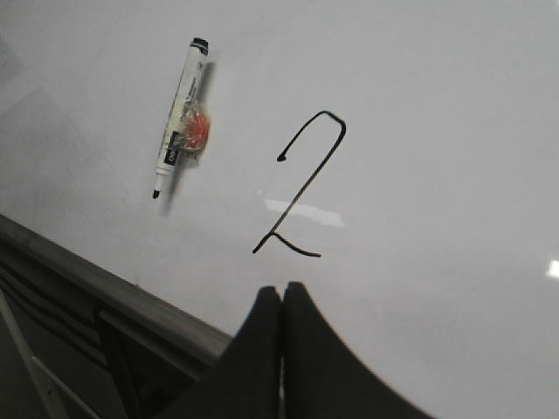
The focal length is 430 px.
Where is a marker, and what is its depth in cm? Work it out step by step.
Location: (185, 96)
Edges: (156, 197), (201, 38)
Apparent size = sqrt((201 - 156)**2 + (197 - 38)**2) = 165 px
Real size ~ 13.6 cm
Depth = focal length * real size / apparent size = 430 * 13.6 / 165 = 35.4 cm
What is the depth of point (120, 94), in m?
0.453
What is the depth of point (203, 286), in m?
0.334
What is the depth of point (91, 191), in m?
0.451
